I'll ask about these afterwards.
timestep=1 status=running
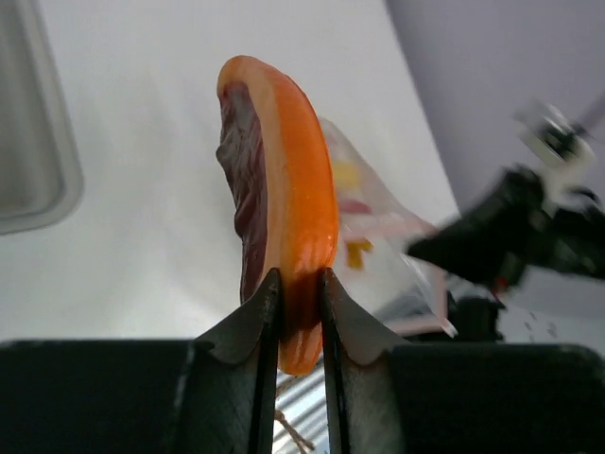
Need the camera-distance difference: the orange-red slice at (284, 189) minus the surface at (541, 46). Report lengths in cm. -53.5 cm
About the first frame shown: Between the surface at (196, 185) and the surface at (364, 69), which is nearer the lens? the surface at (196, 185)
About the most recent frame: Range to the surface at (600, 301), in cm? 72.8 cm
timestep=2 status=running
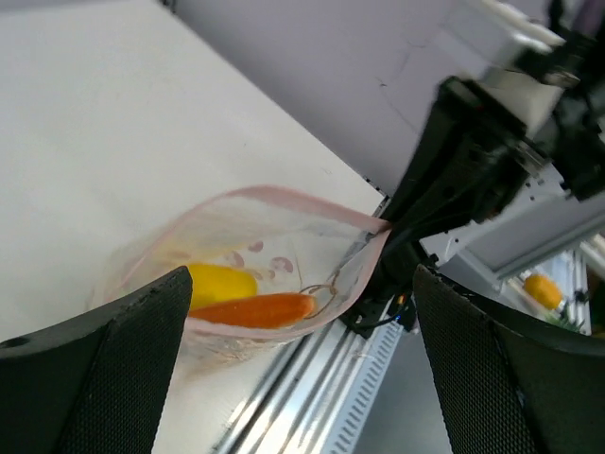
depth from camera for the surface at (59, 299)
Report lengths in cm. 42.1 cm
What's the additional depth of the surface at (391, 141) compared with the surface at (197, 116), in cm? 12.9 cm
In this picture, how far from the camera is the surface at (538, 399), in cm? 7.1 cm
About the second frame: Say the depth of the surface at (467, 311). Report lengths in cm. 10.1 cm
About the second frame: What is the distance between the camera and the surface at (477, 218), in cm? 26.1 cm
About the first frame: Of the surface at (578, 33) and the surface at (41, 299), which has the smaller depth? the surface at (41, 299)
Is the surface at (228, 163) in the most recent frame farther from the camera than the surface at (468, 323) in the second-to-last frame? yes
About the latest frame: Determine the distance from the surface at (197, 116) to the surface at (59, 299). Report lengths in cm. 39.9 cm
